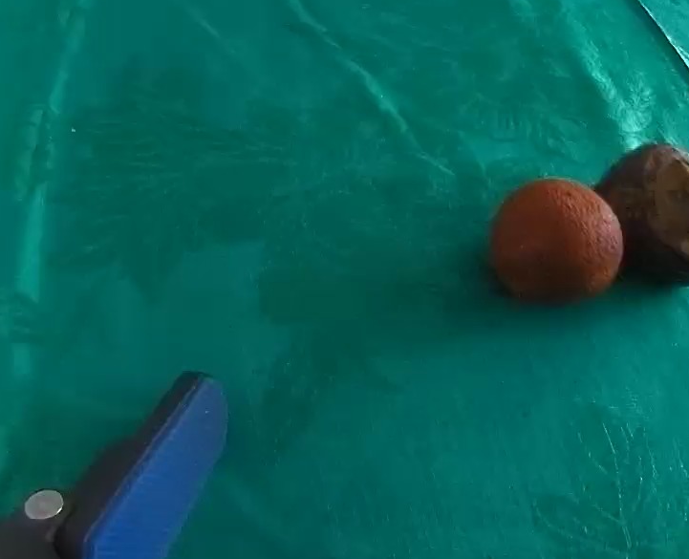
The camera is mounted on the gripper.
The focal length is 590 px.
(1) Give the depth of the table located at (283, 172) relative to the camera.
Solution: 15.8 cm
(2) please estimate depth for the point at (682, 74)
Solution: 20.2 cm
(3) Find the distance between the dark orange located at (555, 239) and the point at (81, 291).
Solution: 11.4 cm
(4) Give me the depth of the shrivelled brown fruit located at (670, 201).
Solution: 13.4 cm
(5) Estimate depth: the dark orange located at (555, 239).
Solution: 12.7 cm
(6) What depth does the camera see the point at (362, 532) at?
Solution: 11.4 cm
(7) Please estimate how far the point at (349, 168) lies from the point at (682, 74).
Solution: 15.2 cm
